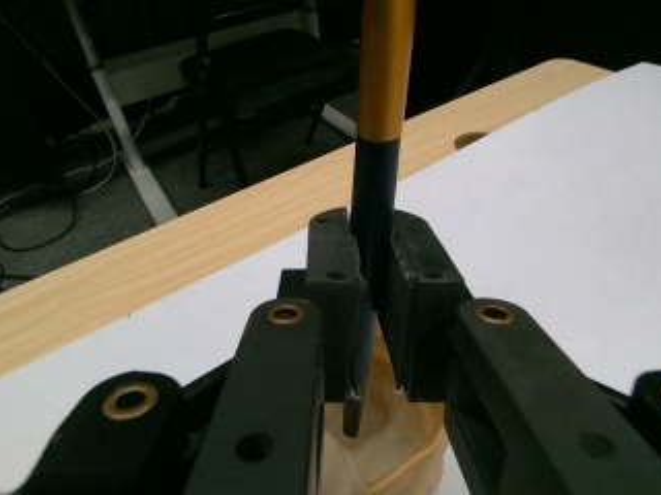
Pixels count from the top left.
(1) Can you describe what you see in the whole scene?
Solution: My black gripper is in front of me, holding an upright stick with a dark blue lower part and a golden-yellow upper part above a tan, cup-like container. Beneath is a light wooden table mostly covered by a white sheet. In the dim background there are a dark chair, a pale metal leg and some cables on a grey floor.
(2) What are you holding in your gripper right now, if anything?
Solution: A dark blue and golden-yellow stick
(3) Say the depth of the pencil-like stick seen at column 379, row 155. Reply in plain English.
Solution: The camera is 9.1 cm from the pencil-like stick seen at column 379, row 155.
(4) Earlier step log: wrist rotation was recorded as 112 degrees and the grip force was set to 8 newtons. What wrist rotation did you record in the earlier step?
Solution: The recorded wrist rotation was 112 degrees.
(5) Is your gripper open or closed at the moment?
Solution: It is mostly closed, with its fingers gripping a thin stick.
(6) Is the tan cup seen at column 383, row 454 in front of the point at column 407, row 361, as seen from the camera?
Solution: Nope.
